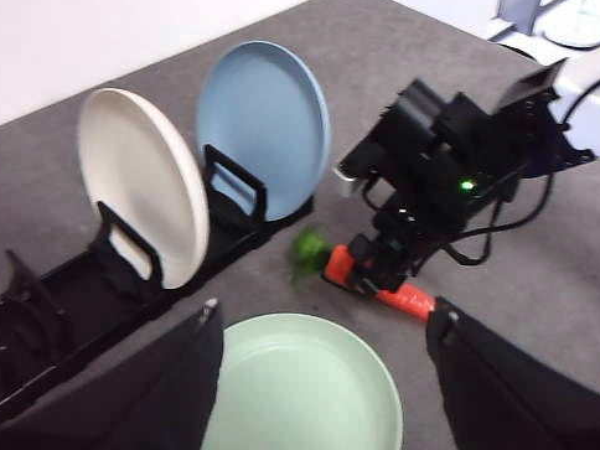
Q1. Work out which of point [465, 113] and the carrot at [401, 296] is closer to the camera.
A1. That's point [465, 113].

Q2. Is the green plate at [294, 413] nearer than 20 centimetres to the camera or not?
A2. no

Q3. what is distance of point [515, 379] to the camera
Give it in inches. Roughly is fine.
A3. 4 inches, roughly.

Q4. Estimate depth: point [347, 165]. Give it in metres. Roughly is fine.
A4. Somewhere near 0.49 metres.

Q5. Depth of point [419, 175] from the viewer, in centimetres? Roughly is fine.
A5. About 45 centimetres from the camera.

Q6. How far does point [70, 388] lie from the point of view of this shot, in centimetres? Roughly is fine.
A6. It's about 54 centimetres away.

